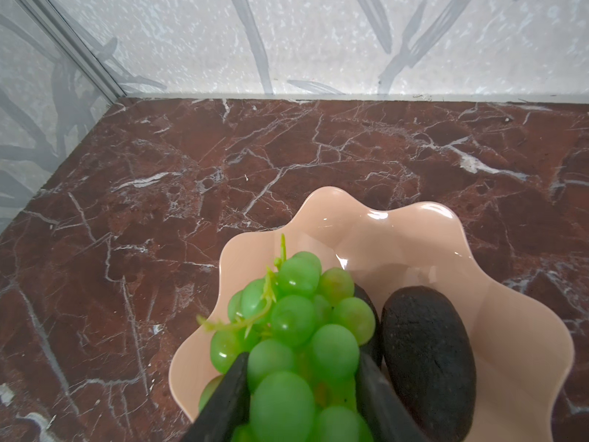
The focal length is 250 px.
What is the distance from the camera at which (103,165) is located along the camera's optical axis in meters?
0.448

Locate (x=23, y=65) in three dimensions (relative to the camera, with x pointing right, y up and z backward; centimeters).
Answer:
(-48.9, 26.4, -46.2)

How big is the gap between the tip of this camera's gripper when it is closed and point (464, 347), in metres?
0.121

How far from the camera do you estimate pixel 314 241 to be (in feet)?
0.788

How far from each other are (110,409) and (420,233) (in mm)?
334

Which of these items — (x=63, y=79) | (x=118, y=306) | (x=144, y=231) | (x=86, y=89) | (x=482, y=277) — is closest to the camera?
(x=482, y=277)

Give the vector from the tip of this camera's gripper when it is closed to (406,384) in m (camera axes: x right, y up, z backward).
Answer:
(0.070, -0.046, -0.061)

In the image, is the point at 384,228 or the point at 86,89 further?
the point at 86,89

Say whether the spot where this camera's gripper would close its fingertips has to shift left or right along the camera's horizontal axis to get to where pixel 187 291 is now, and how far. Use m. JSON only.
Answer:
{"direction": "left", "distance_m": 0.125}

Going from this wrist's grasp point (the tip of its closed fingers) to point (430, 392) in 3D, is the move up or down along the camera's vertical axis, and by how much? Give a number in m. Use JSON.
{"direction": "down", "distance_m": 0.045}

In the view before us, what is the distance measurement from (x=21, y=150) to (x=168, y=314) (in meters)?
0.472

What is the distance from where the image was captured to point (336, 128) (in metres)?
0.359

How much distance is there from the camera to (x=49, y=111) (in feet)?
1.653

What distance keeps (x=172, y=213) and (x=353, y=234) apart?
0.844 feet

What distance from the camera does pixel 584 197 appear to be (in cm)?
23.7

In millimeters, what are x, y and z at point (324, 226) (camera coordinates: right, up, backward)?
(29, -5, -236)

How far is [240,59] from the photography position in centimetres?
43.5

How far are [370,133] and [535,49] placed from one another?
8.24 inches

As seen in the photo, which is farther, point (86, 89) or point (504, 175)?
point (86, 89)

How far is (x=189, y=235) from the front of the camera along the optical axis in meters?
0.328

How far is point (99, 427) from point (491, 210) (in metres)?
0.438

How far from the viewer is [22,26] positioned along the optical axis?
17.83 inches

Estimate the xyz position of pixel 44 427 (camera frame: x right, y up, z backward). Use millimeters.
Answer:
(-252, -195, -255)

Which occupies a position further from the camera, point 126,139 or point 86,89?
point 86,89

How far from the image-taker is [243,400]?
0.080m

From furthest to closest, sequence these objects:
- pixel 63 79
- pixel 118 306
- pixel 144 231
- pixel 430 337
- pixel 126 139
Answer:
1. pixel 63 79
2. pixel 126 139
3. pixel 144 231
4. pixel 118 306
5. pixel 430 337

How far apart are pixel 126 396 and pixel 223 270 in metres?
0.164
